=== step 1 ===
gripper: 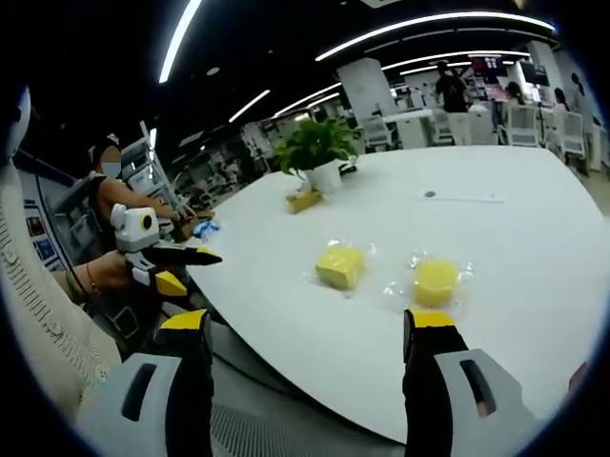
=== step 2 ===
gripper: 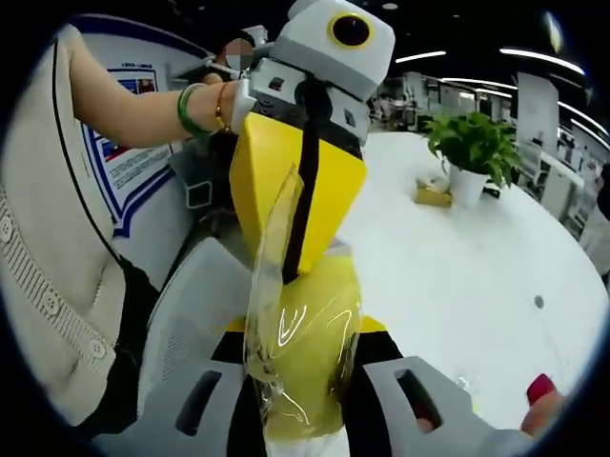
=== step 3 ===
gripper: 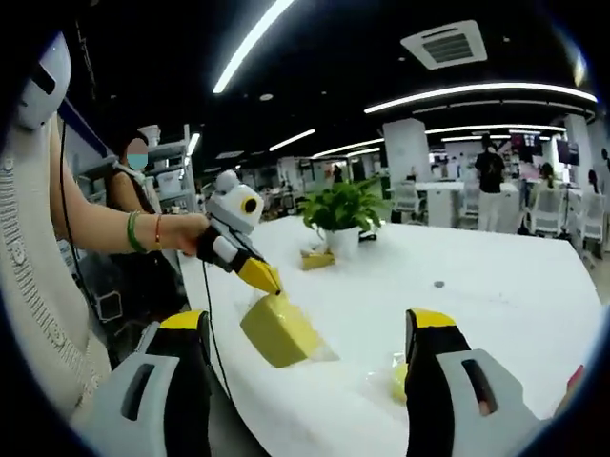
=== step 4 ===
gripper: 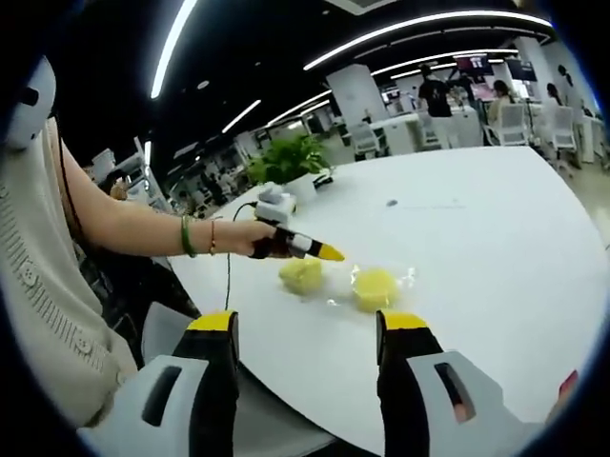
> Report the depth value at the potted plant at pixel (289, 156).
0.810 m
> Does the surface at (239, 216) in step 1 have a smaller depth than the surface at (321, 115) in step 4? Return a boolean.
true
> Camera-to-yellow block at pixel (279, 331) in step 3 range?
0.201 m
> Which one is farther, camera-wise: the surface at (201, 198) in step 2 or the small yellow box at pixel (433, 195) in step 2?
the surface at (201, 198) in step 2
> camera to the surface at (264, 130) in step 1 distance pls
5.033 m
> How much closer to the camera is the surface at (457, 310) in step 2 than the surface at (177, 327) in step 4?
0.073 m
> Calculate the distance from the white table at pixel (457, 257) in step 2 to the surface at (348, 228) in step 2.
0.300 m
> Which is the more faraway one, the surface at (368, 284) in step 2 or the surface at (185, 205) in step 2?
the surface at (185, 205) in step 2
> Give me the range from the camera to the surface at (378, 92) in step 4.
4.253 m
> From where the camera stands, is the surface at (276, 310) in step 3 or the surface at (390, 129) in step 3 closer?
the surface at (276, 310) in step 3
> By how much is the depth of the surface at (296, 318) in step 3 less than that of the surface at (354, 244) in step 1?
0.279 m
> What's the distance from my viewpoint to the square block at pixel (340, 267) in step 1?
0.379 m
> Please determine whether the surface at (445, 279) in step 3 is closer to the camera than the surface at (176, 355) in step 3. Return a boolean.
false
